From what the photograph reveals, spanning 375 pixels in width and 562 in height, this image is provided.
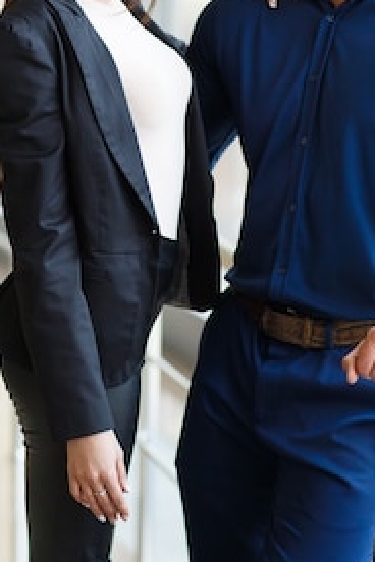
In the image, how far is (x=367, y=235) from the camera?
4073mm

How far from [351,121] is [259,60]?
219 millimetres

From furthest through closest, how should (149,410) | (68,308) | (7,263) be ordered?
(7,263) > (149,410) > (68,308)

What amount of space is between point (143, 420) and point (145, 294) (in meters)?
3.16

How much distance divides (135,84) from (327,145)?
0.83 ft

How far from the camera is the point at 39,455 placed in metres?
4.18

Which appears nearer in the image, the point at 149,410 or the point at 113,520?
the point at 113,520

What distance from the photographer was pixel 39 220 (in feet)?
13.1

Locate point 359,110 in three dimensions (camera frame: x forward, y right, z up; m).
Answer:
(4.06, 0.21, 0.21)

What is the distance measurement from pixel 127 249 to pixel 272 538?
410 mm

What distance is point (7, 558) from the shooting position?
24.1ft

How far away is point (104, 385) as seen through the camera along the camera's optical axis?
163 inches

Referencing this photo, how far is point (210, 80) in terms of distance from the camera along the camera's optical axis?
172 inches

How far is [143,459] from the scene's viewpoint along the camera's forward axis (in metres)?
7.11

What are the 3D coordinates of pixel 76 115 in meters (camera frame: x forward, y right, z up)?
(3.99, -0.14, 0.20)

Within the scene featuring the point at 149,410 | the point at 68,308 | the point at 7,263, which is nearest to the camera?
the point at 68,308

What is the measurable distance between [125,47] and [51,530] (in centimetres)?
63

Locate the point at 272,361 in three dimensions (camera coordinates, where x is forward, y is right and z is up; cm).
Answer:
(416, 11, -10)

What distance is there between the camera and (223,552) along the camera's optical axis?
433 centimetres

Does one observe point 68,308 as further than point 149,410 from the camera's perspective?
No

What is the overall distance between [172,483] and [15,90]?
14.9ft

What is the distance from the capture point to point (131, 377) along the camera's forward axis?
4.22 meters
